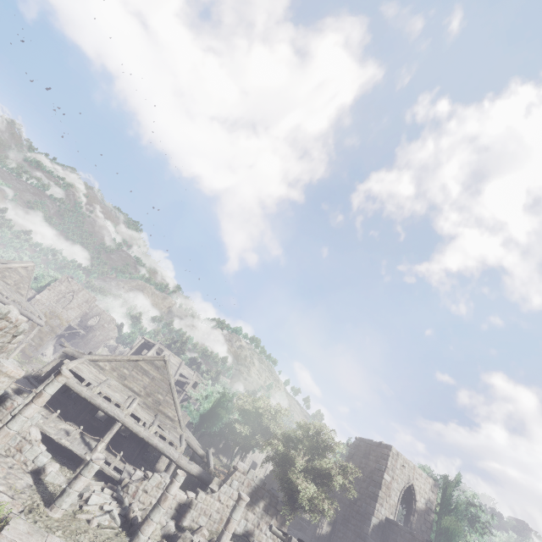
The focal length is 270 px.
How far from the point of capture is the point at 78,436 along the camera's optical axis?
1590 centimetres

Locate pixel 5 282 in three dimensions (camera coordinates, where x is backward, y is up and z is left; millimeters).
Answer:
(-27234, -1149, 26681)

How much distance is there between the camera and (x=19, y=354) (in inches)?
1326

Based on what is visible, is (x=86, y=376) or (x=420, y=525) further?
(x=420, y=525)

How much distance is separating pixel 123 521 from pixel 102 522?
3.28 feet

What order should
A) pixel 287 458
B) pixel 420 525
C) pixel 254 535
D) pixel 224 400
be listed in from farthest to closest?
1. pixel 224 400
2. pixel 420 525
3. pixel 287 458
4. pixel 254 535

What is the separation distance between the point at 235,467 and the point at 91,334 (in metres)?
61.2

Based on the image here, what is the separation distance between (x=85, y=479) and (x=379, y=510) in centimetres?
2040

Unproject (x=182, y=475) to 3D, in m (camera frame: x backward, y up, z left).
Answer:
(-12.48, -9.42, 4.07)

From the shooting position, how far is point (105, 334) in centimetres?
6431

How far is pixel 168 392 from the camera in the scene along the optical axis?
19594mm

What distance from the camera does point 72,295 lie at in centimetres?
4338

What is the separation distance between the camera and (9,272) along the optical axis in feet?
88.3

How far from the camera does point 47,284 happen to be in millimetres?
48594

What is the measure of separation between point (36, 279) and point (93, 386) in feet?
141

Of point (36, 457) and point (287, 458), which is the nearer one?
point (36, 457)

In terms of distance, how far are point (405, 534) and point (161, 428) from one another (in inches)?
711

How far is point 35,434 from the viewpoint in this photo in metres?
12.8

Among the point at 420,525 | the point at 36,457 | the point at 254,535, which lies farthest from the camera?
the point at 420,525

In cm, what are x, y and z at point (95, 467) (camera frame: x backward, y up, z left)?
(-1130, -818, 733)

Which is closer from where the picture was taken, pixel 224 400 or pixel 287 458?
pixel 287 458

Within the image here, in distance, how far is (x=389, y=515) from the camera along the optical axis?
20.4 metres

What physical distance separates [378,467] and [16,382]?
2682 cm
